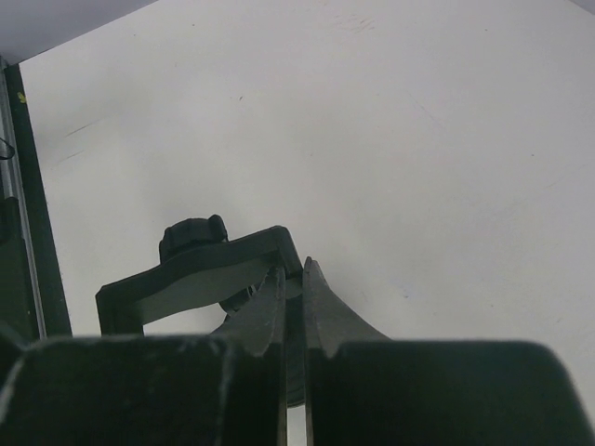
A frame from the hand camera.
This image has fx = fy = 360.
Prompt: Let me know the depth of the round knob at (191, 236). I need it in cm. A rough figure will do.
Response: About 14 cm from the camera.

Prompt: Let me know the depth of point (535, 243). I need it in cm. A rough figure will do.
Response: About 33 cm from the camera.

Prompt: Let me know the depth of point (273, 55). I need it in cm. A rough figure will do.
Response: About 50 cm from the camera.

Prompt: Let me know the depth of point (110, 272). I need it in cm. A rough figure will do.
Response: About 38 cm from the camera.

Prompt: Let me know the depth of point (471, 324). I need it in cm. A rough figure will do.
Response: About 31 cm from the camera.

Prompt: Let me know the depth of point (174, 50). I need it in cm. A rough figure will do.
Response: About 54 cm from the camera.

